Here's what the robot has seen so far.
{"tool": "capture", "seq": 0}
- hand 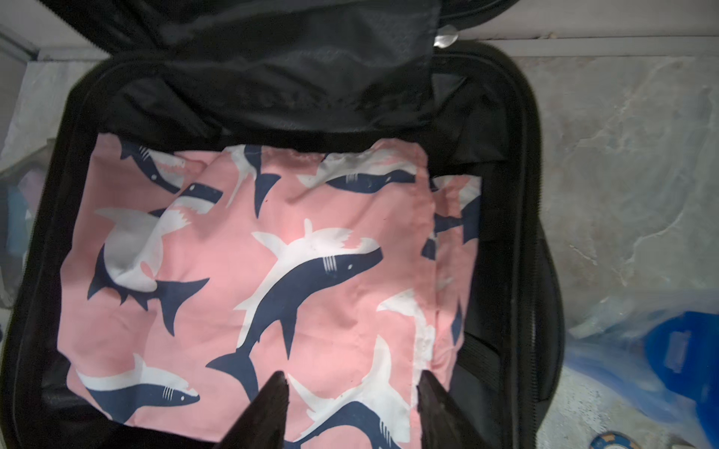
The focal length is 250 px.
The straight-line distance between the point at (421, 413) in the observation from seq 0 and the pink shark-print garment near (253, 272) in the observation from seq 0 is 166 millimeters.
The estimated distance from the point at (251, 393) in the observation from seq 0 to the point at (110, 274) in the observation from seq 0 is 152 millimeters.
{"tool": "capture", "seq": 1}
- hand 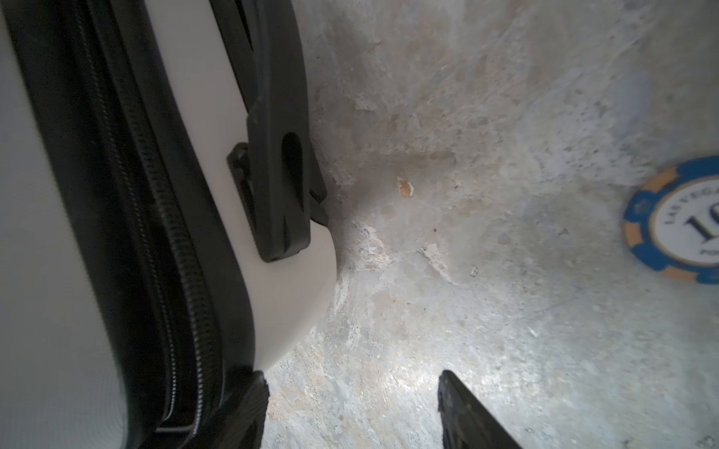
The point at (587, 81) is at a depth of 96 millimeters.
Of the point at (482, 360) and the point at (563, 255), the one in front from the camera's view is the point at (563, 255).
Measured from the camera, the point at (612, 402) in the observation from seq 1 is 107 millimeters away.
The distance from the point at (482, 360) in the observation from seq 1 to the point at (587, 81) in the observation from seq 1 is 124 millimeters.
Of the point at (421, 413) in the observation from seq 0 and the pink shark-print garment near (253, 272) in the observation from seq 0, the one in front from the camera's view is the point at (421, 413) in the observation from seq 0.
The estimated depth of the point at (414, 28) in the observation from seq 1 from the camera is 125 millimeters.
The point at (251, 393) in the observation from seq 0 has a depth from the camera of 207 millimeters.
